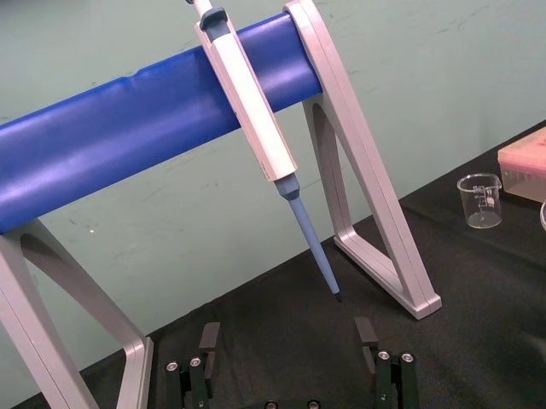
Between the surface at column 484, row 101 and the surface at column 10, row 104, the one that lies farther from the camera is the surface at column 484, row 101.
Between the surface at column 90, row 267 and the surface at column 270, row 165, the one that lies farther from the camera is the surface at column 90, row 267.
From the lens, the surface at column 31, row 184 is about 9.4 in away.
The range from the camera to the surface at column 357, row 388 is 9.9 in.
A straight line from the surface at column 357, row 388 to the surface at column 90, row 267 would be 23.5 in long.
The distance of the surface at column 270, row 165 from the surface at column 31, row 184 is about 6.8 in.
